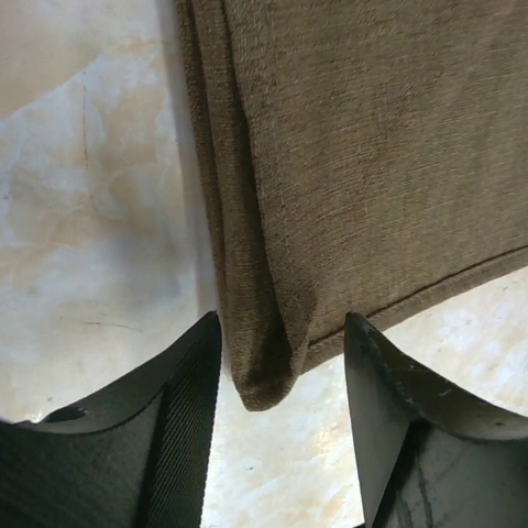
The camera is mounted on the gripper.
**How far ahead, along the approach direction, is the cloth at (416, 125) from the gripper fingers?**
7.2 cm

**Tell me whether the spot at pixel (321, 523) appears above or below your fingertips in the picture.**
below

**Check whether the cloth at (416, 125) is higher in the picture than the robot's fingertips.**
yes

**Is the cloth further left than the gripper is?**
no

